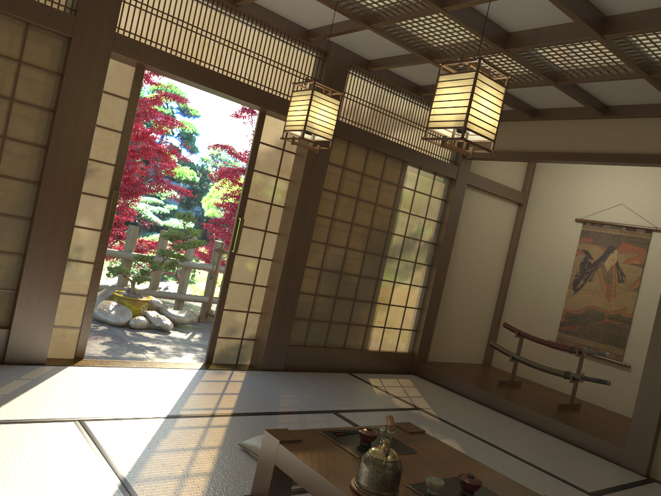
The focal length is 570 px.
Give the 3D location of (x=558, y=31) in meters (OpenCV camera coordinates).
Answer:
(1.54, -1.46, 3.86)

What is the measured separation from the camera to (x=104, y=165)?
4236 millimetres

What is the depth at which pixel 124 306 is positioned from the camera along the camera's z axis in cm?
624

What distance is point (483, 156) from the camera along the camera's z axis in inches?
243

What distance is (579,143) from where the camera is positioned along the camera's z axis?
5.40 m

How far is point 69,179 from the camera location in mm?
3911

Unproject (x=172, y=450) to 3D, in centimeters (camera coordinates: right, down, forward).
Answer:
(-85, 108, 306)

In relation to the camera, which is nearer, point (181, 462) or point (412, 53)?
point (181, 462)

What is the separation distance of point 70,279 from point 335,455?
2.63m

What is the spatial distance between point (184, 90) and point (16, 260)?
7.59 meters

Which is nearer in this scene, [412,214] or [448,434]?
[448,434]

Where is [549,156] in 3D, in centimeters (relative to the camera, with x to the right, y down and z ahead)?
(213, -89, 558)

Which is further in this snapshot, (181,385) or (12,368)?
(181,385)

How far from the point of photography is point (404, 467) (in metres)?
2.61

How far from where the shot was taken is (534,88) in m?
5.15

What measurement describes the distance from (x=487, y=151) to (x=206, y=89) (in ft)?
8.96

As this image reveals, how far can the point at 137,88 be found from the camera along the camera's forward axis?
4289 millimetres

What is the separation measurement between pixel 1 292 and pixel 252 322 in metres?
2.08

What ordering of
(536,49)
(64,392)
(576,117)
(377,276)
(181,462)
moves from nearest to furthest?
(181,462)
(64,392)
(536,49)
(576,117)
(377,276)

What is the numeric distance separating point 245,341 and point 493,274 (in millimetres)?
3467

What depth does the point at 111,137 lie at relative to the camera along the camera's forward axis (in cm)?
424

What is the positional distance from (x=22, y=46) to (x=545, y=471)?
4.57 meters

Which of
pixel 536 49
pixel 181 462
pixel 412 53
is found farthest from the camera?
pixel 412 53
